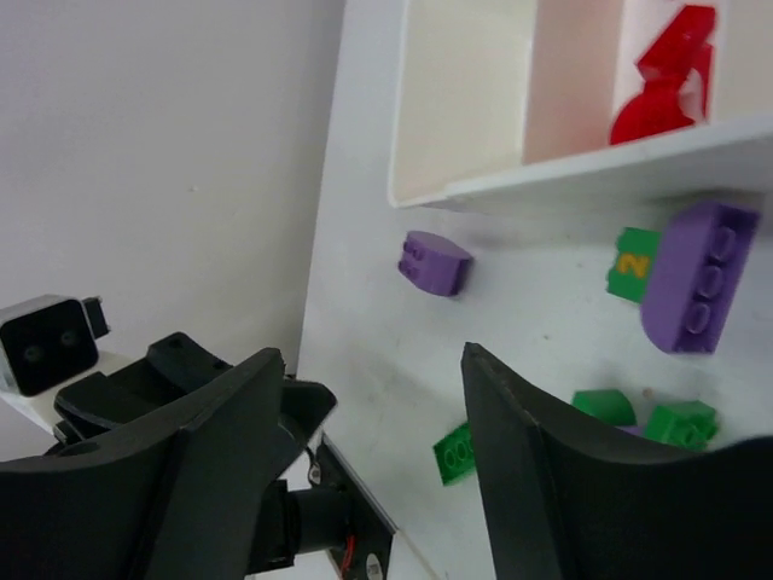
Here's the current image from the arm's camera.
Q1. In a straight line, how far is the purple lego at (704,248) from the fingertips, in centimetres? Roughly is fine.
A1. 13 centimetres

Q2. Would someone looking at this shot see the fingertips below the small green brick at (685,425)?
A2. no

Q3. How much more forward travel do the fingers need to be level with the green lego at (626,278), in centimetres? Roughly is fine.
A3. 6 centimetres

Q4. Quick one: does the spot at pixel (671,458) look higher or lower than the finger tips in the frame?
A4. lower

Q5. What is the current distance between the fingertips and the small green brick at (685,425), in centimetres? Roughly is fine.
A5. 14 centimetres

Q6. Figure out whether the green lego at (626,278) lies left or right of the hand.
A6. right

